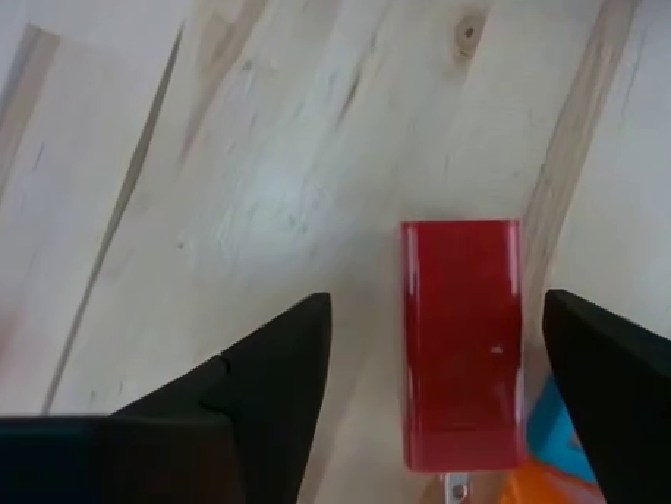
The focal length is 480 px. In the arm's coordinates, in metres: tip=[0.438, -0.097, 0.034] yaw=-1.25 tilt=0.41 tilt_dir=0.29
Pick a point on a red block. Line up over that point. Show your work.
Red block: at (463, 345)
Where the gripper would land: (449, 319)
Offset right in the image ≈ 0.003 m
Offset up in the image ≈ -0.005 m
Image right, in the arm's axes = (cos(yaw), sin(yaw)) = (cos(-1.25), sin(-1.25)) = (0.315, -0.949)
Image up, in the arm's axes = (-sin(yaw), cos(yaw)) = (0.949, 0.315)
Move = offset right · image right + offset up · image up = 0.003 · (0.315, -0.949) + (-0.005) · (0.949, 0.315) = (-0.004, -0.004) m
Goal = tip + move = (0.438, -0.097) + (-0.004, -0.004) = (0.434, -0.101) m
Distance to move = √((-0.004)² + (-0.004)²) = 0.006 m
Lined up already (within 0.02 m)? 0.006 < 0.02, so yes
